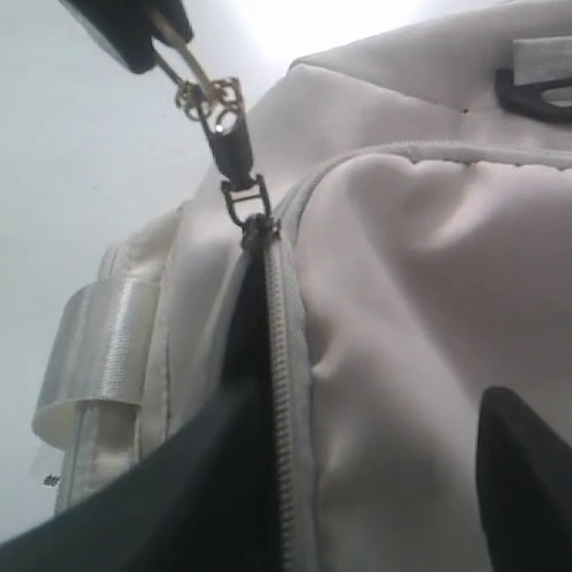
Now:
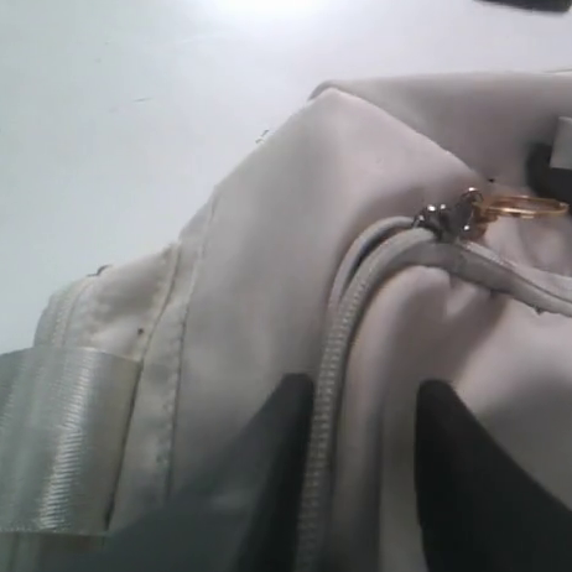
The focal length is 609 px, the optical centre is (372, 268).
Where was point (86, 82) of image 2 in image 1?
[146, 125]
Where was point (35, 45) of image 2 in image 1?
[104, 106]
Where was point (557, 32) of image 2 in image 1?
out of view
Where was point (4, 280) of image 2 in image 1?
hidden
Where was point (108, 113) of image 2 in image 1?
[166, 145]
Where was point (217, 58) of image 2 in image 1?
[248, 82]
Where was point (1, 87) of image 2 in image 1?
[84, 144]
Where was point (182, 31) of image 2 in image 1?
[217, 67]
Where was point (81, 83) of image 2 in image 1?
[143, 127]
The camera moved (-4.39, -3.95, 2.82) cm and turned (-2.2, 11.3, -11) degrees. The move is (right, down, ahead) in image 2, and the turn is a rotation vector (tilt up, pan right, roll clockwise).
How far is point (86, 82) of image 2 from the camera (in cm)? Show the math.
Match in image 1: (146, 125)
Lens distortion: small
With the camera's turn undone = (146, 125) rotated by (2.2, -11.3, 11) degrees = (32, 28)
Parallax in x = 32 - 86 = -54 px
Pixels from centre = 32 - 372 = -340 px
Depth = (focal length · move right - pixels from centre · move ahead) / parallax = (609 · (-4.39) - (-340) · 2.82) / (-54) = (-2673.51 - (-958.8)) / (-54) = -1714.71 / (-54) = 31.8 cm
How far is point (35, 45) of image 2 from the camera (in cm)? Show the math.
Match in image 1: (104, 106)
Lens distortion: small
With the camera's turn undone = (104, 106) rotated by (2.2, -11.3, 11) degrees = (-14, -6)
Parallax in y = -6 - 45 = -51 px
Pixels from centre = -6 - 268 = -274 px
Depth = (focal length · move down - pixels from centre · move ahead) / parallax = (609 · (-3.95) - (-274) · 2.82) / (-51) = (-2405.55 - (-772.68)) / (-51) = -1632.87 / (-51) = 32.0 cm
